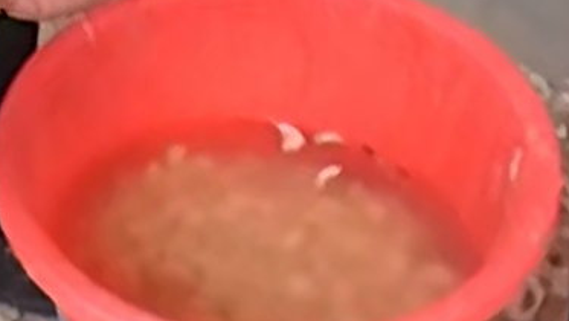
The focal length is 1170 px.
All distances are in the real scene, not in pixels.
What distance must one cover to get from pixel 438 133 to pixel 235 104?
0.164 m

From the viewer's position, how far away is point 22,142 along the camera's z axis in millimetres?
766

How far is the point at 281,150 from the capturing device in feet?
3.029

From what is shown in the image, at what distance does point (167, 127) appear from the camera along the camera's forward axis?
0.897m

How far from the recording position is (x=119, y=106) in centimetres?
85.8

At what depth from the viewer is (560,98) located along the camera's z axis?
3.903 ft

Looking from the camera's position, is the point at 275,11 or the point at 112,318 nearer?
the point at 112,318

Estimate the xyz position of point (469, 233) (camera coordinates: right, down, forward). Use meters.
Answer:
(0.134, 0.053, 0.862)

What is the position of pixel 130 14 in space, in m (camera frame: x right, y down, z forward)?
(-0.111, -0.104, 0.838)

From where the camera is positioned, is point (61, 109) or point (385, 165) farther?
point (385, 165)

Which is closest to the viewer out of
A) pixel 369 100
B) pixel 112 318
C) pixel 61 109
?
pixel 112 318

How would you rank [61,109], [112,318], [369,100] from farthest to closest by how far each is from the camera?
[369,100]
[61,109]
[112,318]

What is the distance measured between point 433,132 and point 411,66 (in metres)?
0.053

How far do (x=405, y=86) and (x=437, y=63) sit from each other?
0.118 ft

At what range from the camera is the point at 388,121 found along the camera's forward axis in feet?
2.941

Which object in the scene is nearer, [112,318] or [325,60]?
[112,318]

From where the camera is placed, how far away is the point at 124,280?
79.1cm

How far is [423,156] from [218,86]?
166mm

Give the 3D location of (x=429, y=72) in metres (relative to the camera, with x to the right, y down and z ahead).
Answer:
(0.103, -0.062, 0.846)

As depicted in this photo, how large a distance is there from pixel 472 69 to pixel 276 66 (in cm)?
15.7

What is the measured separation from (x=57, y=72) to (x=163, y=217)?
135 mm

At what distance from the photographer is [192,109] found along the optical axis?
0.905m

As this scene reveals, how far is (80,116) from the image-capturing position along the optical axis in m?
0.829
